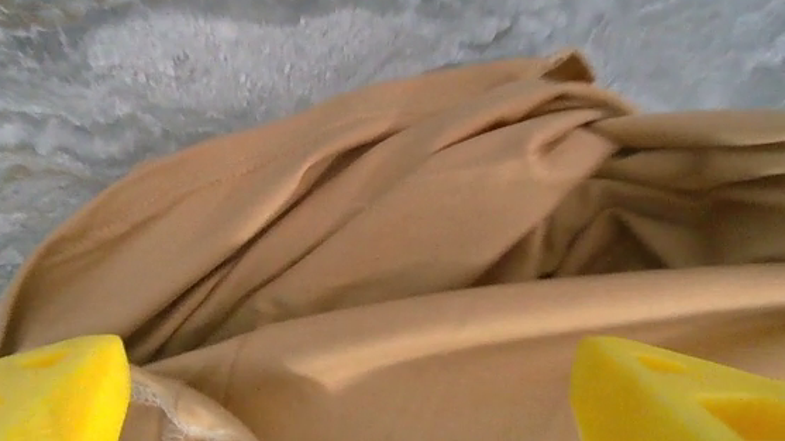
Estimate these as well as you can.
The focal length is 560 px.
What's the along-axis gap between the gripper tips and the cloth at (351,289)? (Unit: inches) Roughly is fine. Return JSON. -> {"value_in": 3}
